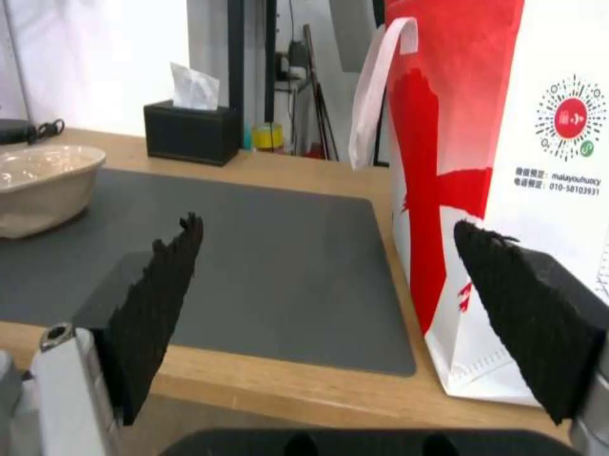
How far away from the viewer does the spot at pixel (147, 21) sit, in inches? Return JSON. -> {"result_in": 32.9}
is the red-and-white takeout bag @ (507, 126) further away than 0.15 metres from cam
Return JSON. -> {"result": true}
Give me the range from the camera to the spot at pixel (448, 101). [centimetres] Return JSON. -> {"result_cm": 26.0}
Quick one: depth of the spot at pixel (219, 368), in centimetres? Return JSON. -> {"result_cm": 30.3}
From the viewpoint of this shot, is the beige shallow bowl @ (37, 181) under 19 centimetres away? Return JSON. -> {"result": false}
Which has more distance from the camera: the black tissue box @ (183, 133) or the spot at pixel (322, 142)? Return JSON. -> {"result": "spot at pixel (322, 142)"}
